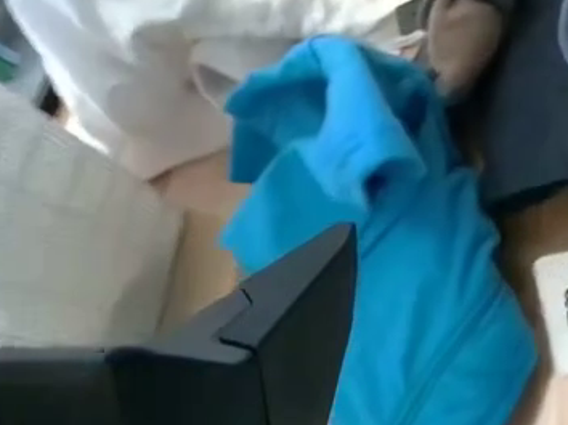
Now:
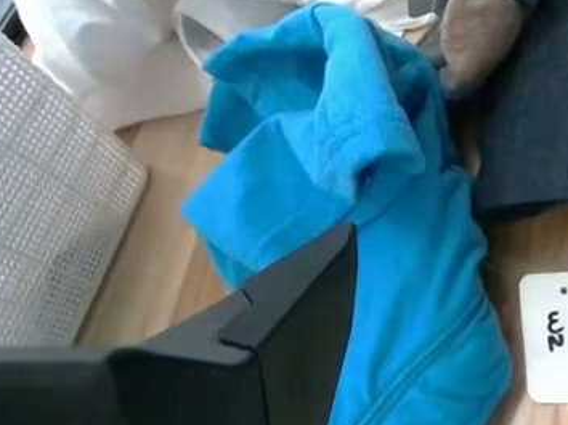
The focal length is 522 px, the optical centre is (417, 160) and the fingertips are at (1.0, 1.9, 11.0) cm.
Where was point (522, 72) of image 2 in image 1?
[509, 72]
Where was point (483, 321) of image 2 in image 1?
[503, 304]
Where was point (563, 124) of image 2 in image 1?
[550, 113]
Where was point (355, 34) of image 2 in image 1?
[348, 59]
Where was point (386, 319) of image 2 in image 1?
[413, 311]
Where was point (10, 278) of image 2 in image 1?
[76, 327]
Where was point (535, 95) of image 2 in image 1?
[521, 91]
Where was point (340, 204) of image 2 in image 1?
[359, 215]
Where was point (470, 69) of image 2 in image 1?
[460, 75]
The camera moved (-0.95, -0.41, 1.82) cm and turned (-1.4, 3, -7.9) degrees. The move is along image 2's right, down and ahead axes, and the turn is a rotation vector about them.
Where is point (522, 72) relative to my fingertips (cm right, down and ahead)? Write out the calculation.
Same point in image 1: (509, 72)
Lens distortion: small
Corrected for the turn = (509, 72) rotated by (1.4, -3, 7.9) degrees = (493, 71)
Shift in x = 493 − 522 = -29 px
Pixels from centre = 493 − 417 = 76 px
Depth = (focal length × move right − pixels from centre × move ahead) ÷ shift = (522 × (-0.95) − 76 × 1.82) ÷ (-29) = (-495.9 − 138.32) ÷ (-29) = -634.22 ÷ (-29) = 21.9 cm
Right of the camera = (x − centre x) × depth ÷ focal length = (522 − 417) × 21.9 ÷ 522 = 4.4 cm
Down from the camera = (y − centre y) × depth ÷ focal length = (72 − 160) × 21.9 ÷ 522 = -3.7 cm
From the fingertips = (right, down, depth) − fingertips = (4.4, -3.7, 21.9) − (1.0, 1.9, 11.0) = (3.4, -5.6, 10.9) cm
Between the fingers? no
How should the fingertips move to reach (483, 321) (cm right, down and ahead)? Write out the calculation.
Same point in image 1: (503, 304)
Lens distortion: small
Corrected for the turn = (503, 304) rotated by (1.4, -3, 7.9) degrees = (455, 298)
Shift in x = 455 − 483 = -28 px
Pixels from centre = 455 − 417 = 38 px
Depth = (focal length × move right − pixels from centre × move ahead) ÷ shift = (522 × (-0.95) − 38 × 1.82) ÷ (-28) = (-495.9 − 69.16) ÷ (-28) = -565.06 ÷ (-28) = 20.2 cm
Right of the camera = (x − centre x) × depth ÷ focal length = (483 − 417) × 20.2 ÷ 522 = 2.6 cm
Down from the camera = (y − centre y) × depth ÷ focal length = (321 − 160) × 20.2 ÷ 522 = 6.2 cm
From the fingertips = (right, down, depth) − fingertips = (2.6, 6.2, 20.2) − (1.0, 1.9, 11.0) = (1.6, 4.3, 9.2) cm
Between the fingers? no
